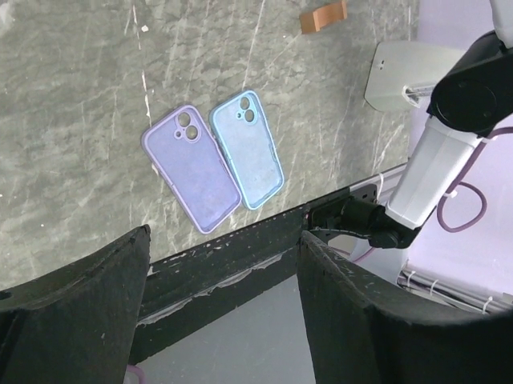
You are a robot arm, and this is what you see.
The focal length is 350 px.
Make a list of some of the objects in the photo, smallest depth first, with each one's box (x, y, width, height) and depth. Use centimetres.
- purple phone case: [142, 105, 99, 129]; 41.7 cm
- light blue phone case: [211, 90, 74, 120]; 44.5 cm
- brown wooden block: [300, 0, 47, 34]; 46.6 cm

